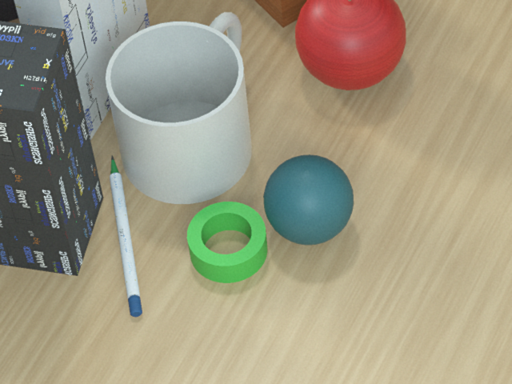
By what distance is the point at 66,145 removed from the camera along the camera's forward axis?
1.006 m

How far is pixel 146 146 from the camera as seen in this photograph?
1.057m

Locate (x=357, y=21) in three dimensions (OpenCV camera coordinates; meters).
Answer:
(0.066, -0.111, 1.096)

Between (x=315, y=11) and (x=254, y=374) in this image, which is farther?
(x=315, y=11)

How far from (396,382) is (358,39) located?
23.0 cm

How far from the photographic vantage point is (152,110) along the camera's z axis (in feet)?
3.743

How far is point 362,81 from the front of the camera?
3.655 ft

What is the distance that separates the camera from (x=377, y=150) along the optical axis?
1.115 m

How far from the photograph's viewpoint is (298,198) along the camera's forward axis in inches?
40.61

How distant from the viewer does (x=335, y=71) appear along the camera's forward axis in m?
1.108

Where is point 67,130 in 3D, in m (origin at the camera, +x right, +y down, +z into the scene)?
(-0.112, -0.037, 1.005)

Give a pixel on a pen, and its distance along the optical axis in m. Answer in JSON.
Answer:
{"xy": [125, 242], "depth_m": 1.074}

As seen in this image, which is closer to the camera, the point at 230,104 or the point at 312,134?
the point at 230,104

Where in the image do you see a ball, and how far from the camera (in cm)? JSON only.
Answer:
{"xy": [308, 199], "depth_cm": 103.1}

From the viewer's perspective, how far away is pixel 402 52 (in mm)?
1124

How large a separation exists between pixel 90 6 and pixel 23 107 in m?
0.152

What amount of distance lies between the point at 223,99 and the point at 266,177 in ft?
0.209

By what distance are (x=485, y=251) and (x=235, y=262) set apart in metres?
0.158
